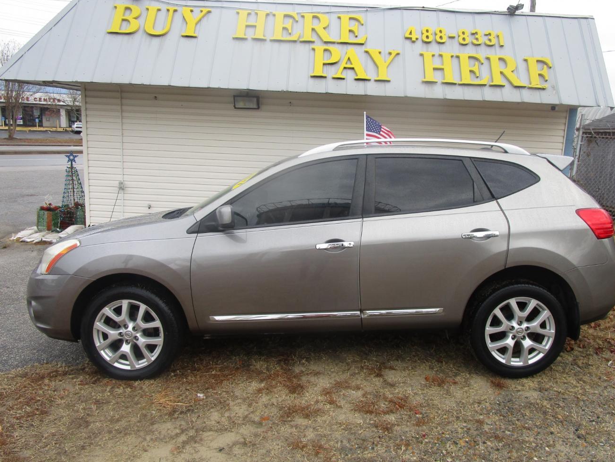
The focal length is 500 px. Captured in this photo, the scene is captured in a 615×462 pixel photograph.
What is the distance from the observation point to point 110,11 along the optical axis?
311 inches

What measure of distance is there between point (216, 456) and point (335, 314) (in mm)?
1279

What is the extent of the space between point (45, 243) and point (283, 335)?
5.74 m

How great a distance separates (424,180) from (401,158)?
25 cm

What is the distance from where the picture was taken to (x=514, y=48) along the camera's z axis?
7.69 meters

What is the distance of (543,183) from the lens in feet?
12.6

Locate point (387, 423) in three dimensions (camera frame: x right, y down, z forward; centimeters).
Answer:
(51, 123, 325)

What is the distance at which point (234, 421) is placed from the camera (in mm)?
3302

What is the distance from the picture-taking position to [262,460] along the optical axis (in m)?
2.92

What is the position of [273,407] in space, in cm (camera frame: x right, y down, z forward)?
(-23, 120, 346)

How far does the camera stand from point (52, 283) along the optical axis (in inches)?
148

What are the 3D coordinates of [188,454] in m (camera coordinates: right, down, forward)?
(-0.70, 1.31, 2.99)

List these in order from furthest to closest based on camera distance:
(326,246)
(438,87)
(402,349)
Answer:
(438,87), (402,349), (326,246)

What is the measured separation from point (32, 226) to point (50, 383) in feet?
22.3

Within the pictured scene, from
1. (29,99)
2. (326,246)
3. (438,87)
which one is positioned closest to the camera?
(326,246)

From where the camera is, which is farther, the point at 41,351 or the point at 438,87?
the point at 438,87

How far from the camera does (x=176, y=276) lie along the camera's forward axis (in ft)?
12.1

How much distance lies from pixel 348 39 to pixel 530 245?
5.12 m

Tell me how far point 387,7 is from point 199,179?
13.6ft

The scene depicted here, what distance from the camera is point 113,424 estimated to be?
3.29 meters

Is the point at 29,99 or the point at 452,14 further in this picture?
the point at 29,99

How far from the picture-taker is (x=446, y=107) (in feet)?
26.8

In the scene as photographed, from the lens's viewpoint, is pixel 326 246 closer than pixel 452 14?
Yes
